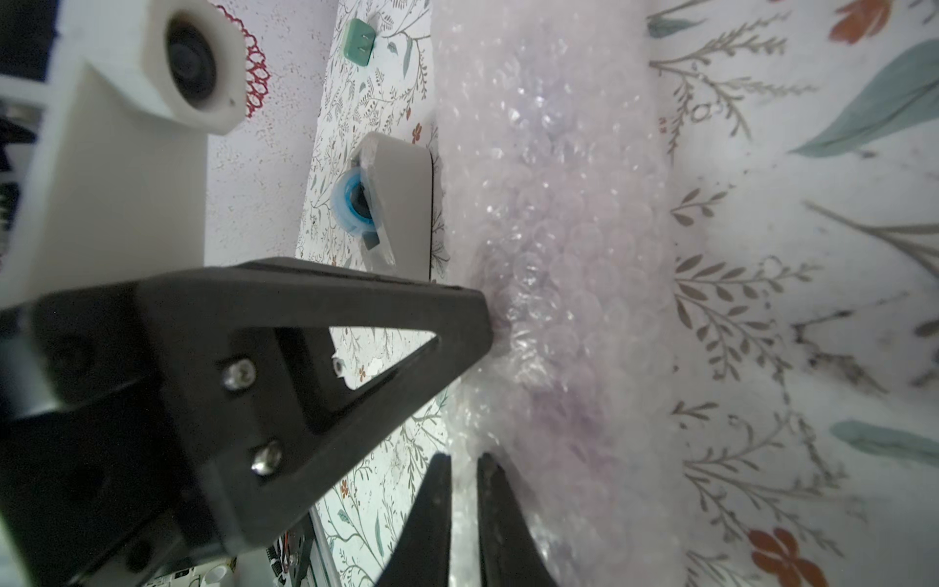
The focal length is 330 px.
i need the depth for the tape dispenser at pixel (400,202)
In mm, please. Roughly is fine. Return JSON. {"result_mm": 233}
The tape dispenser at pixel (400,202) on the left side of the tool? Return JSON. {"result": true}
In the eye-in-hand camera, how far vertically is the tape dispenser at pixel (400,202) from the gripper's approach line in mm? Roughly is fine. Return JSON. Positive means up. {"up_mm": 34}
